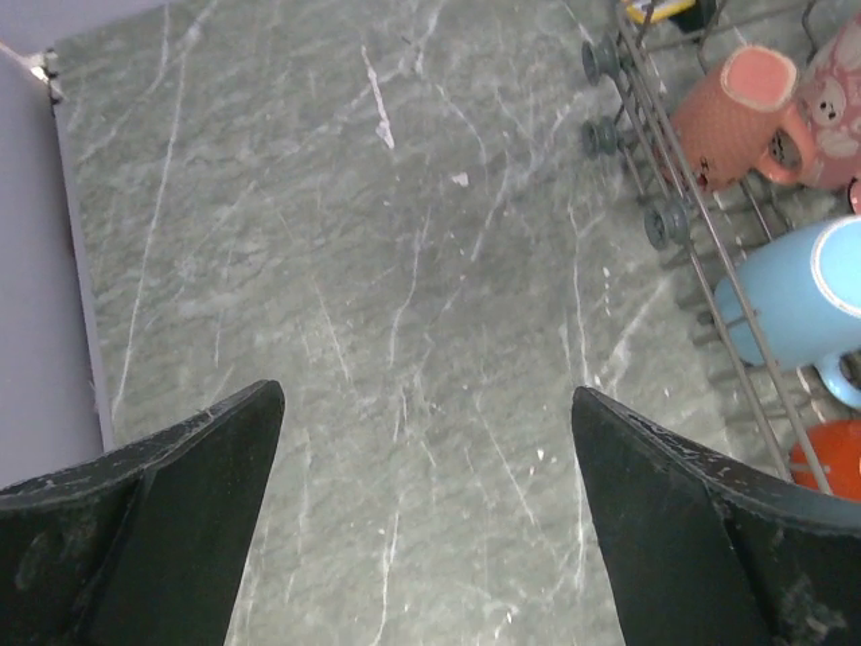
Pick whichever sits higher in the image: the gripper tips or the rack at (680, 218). the rack at (680, 218)
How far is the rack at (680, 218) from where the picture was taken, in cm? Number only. 31.6
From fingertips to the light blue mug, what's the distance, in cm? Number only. 24.2
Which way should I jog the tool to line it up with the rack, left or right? right
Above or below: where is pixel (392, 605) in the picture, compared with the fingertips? below
